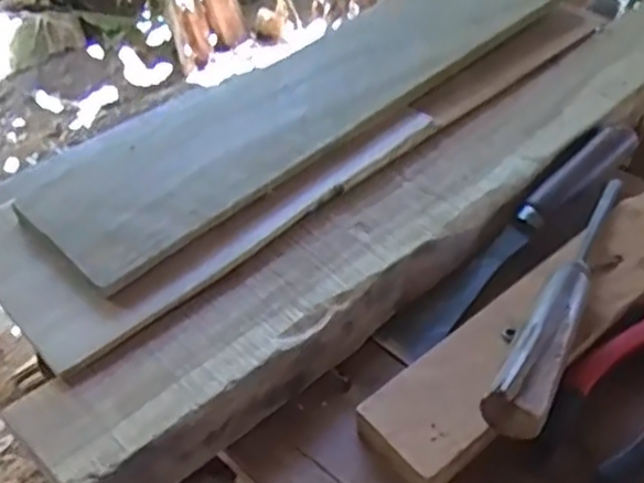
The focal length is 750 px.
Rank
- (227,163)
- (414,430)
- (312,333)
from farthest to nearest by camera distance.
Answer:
(227,163), (312,333), (414,430)

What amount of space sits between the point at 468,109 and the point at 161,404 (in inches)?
12.92

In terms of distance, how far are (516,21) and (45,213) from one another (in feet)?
1.385

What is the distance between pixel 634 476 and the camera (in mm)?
399

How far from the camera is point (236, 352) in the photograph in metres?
0.429

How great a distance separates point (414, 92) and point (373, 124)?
0.054 meters

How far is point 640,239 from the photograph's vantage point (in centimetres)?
49.7

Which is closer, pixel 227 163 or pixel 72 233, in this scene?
pixel 72 233

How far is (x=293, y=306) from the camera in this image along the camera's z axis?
454 millimetres

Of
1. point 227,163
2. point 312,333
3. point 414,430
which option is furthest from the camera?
point 227,163

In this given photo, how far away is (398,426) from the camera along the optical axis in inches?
15.84

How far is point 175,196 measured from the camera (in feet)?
1.598

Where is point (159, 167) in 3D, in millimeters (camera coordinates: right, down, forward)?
(-110, -50, 510)

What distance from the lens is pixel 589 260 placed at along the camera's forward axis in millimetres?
481

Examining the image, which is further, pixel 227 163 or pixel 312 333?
pixel 227 163

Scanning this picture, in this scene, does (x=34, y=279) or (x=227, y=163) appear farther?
(x=227, y=163)

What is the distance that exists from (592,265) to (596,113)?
6.25 inches

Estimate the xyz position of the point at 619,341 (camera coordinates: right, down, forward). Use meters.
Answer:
(0.181, 0.061, 0.450)

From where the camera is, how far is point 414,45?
2.000ft

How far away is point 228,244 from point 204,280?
0.101 feet

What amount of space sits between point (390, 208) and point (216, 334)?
153 mm

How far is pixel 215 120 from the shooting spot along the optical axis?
549 mm

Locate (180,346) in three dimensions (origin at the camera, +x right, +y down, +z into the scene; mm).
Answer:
(-82, 61, 431)
